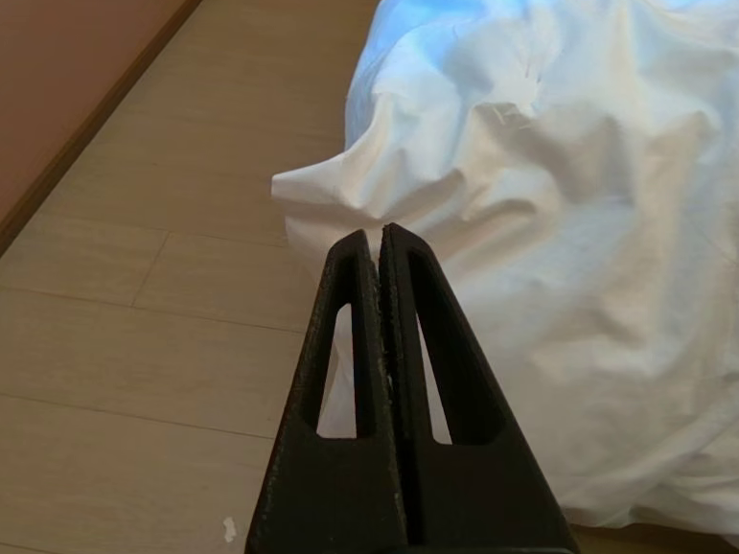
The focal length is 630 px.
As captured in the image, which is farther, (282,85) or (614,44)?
(282,85)

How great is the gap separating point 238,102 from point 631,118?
4.024 ft

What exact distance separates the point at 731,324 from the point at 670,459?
0.107 meters

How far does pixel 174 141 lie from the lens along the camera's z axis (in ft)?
4.399

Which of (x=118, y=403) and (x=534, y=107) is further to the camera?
(x=118, y=403)

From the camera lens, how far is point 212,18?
6.077 ft

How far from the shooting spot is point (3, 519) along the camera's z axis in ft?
2.412

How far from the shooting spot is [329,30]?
5.960ft

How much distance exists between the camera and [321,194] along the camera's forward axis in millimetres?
428

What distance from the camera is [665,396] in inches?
17.02

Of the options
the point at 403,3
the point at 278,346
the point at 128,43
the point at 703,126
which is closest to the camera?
the point at 703,126

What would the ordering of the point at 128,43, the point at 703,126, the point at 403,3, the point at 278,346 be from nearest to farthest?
the point at 703,126, the point at 403,3, the point at 278,346, the point at 128,43

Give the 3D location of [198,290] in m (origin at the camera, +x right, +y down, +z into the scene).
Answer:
(-0.285, 0.022, 1.028)

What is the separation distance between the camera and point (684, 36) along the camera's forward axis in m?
0.420

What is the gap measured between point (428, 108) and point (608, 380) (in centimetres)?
21.7

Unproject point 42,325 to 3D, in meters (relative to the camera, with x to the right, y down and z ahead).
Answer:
(-0.516, 0.076, 0.951)

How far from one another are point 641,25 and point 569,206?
13.5 centimetres

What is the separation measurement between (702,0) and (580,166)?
7.10 inches

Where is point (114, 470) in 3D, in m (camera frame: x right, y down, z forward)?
(-0.332, 0.252, 0.792)

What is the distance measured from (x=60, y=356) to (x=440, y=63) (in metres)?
0.742

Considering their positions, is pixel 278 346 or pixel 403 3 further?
pixel 278 346

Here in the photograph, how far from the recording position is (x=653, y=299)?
0.413 metres

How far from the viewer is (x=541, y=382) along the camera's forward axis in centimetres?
42.8
